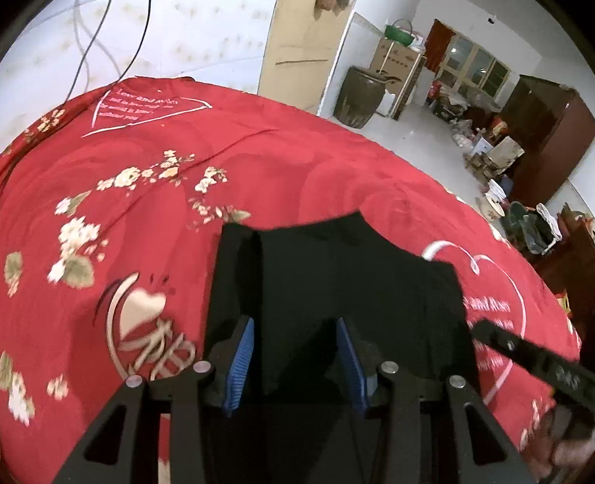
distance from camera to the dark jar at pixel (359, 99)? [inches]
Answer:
59.2 inches.
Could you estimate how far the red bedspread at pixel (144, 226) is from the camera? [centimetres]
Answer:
16.6 centimetres.
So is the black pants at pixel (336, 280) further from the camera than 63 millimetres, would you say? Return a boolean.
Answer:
True
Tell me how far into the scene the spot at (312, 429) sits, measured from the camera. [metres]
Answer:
0.103 metres.
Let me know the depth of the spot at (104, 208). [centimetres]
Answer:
16.5 centimetres.
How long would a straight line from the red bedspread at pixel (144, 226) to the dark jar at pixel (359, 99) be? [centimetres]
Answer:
180.6 centimetres.
